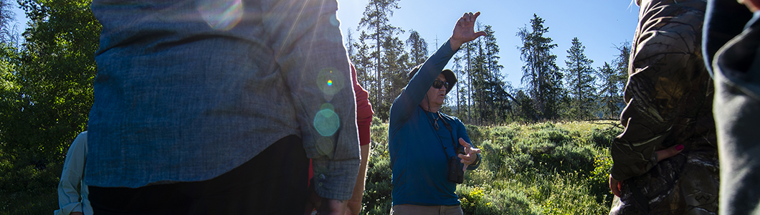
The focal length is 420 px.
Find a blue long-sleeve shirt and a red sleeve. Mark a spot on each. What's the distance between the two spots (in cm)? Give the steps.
Blue long-sleeve shirt: at (423, 141), depth: about 217.9 cm
Red sleeve: at (362, 110), depth: about 155.3 cm
Gap across the image: about 34.2 cm
Depth gap = 217.9 - 155.3 = 62.6 cm
Distance = sqrt(gap across the image^2 + depth gap^2) = sqrt(34.2^2 + 62.6^2) = 71.3 cm
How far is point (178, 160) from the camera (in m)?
0.936
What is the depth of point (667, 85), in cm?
131.3
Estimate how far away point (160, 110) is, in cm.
94.7
